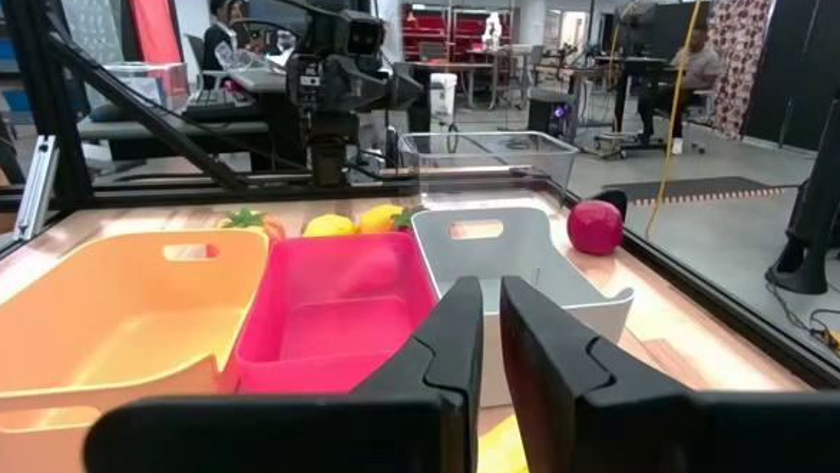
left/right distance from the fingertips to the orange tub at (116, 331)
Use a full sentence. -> Relative to the jaws, the side-to-side position of the orange tub at (116, 331) is 11.1 inches left.
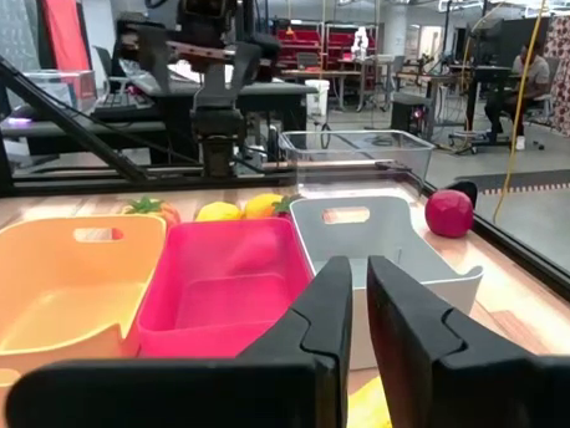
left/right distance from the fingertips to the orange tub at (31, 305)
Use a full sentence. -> Relative to the jaws, the side-to-side position of the orange tub at (31, 305) is 11.1 inches left.
